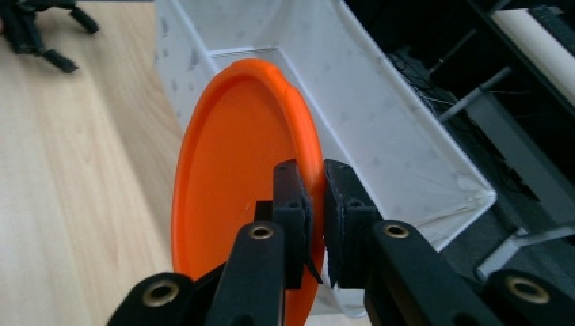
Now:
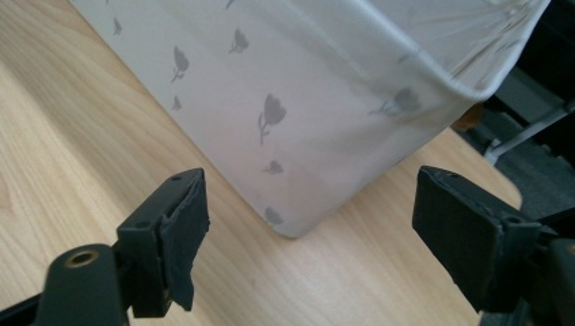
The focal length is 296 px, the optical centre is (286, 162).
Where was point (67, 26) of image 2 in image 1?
[167, 129]
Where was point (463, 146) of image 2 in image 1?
hidden
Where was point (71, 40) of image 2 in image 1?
[167, 140]
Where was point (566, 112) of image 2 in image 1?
out of view
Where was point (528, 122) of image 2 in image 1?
[558, 223]
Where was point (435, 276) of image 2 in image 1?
out of view
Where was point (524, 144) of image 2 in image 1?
[554, 240]
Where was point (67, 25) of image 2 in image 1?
[167, 128]
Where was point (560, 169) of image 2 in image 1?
out of view
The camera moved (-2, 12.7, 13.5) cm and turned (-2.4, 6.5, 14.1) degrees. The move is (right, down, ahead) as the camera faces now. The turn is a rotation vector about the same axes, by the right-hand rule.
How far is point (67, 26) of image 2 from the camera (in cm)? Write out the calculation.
Match in image 1: (167, 129)
Lens distortion: small
Without the rotation = (167, 129) rotated by (2.4, -6.5, -14.1) degrees = (119, 150)
Disparity in y = 150 - 26 = 124 px
Pixels from centre = 150 - 162 = -12 px
Depth = (focal length * move down - pixels from centre * move ahead) / disparity = (296 * 12.7 - (-12) * 13.5) / 124 = (3759.2 - (-162)) / 124 = 3921.2 / 124 = 31.6 cm
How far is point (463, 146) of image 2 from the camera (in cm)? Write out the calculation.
Match in image 1: hidden, so can't triangulate
Estimated depth: about 42.4 cm
